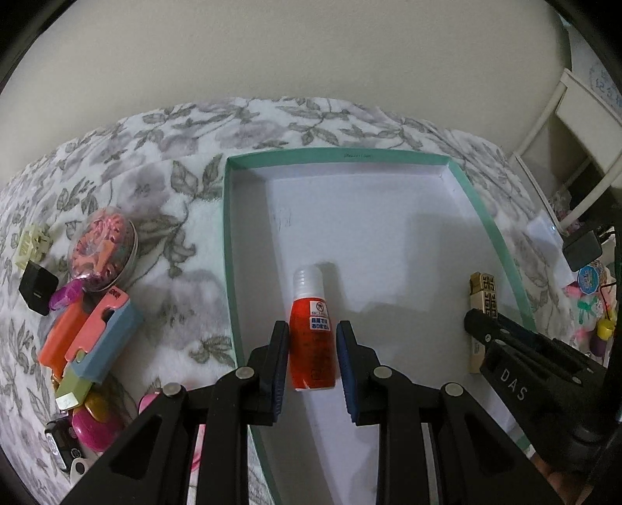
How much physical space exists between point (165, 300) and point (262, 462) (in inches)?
4.82

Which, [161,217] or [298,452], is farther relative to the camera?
[161,217]

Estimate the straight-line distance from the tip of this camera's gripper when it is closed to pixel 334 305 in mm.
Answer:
32

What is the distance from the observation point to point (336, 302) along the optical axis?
6.18 inches

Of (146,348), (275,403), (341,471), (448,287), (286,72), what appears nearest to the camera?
(275,403)

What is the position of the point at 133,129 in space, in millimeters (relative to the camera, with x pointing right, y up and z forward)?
(-254, 197, 230)

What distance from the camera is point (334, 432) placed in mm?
120

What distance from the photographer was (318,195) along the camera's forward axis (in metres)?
0.194

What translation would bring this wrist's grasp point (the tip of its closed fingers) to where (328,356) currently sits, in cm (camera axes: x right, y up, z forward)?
(1.0, -1.2, -1.1)

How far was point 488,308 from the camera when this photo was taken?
0.143m

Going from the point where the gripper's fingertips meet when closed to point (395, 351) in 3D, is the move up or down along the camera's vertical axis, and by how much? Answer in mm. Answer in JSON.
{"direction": "down", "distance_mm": 22}

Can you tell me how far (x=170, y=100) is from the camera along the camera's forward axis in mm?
258

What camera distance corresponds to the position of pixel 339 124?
25.4cm

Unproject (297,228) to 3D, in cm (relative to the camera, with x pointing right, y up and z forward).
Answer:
(-0.9, 2.9, 17.8)

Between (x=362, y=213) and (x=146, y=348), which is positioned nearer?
(x=146, y=348)

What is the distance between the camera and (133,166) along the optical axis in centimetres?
19.9

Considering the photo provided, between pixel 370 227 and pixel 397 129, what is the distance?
0.615 ft

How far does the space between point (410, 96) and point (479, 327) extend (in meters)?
0.352

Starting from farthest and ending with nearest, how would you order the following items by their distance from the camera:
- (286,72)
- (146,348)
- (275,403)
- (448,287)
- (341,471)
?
(286,72) → (448,287) → (146,348) → (341,471) → (275,403)

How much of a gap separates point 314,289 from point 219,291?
0.066 m

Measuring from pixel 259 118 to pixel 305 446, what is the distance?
12.68 inches

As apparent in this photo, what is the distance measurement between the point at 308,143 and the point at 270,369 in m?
0.226

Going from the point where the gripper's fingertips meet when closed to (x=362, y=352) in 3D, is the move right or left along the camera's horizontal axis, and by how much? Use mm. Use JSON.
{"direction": "right", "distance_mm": 22}

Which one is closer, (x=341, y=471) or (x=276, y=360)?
(x=276, y=360)

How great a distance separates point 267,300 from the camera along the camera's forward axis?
0.153 m

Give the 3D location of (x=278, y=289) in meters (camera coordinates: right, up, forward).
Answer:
(-0.021, -0.015, 0.157)

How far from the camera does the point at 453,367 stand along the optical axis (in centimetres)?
14.3
